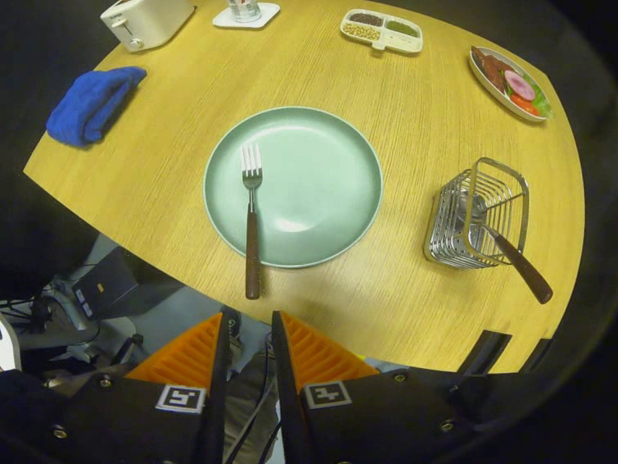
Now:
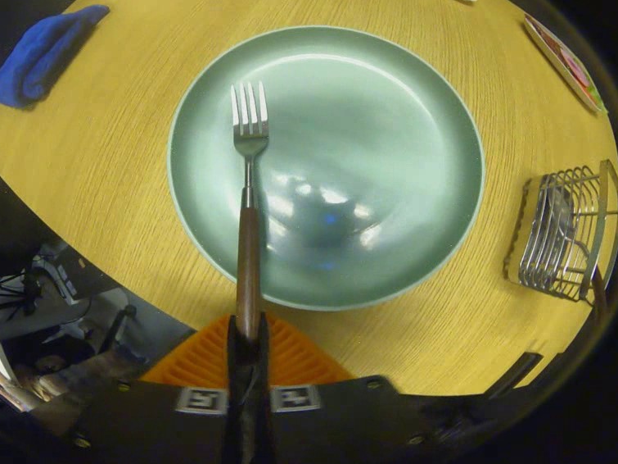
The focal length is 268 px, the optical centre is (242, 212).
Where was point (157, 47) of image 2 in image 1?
[190, 114]
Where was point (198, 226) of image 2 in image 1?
[222, 226]
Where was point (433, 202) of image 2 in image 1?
[360, 210]
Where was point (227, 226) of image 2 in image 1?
[240, 226]
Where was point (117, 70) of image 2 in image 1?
[161, 128]
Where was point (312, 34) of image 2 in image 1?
[288, 112]
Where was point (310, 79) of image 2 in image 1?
[286, 142]
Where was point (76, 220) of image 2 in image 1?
[132, 229]
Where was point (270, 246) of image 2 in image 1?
[262, 239]
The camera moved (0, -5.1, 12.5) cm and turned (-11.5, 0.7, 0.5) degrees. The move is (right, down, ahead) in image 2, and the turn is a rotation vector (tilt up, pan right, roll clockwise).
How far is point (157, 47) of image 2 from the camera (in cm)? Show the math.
Same point in image 1: (190, 114)
Lens distortion: too large to triangulate
Estimated depth ≈ 21.5 cm
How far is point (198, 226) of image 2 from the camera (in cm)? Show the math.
Same point in image 1: (222, 226)
Lens distortion: small
Corrected for the turn = (222, 226) rotated by (11.5, -0.7, -0.5) degrees = (218, 172)
Parallax in y = 172 - 226 = -54 px
Pixels from centre = 172 - 212 = -40 px
Depth = (focal length * move down - pixels from centre * move ahead) / parallax = (268 * (-5.1) - (-40) * 12.5) / (-54) = (-1366.8 - (-500)) / (-54) = -866.8 / (-54) = 16.1 cm
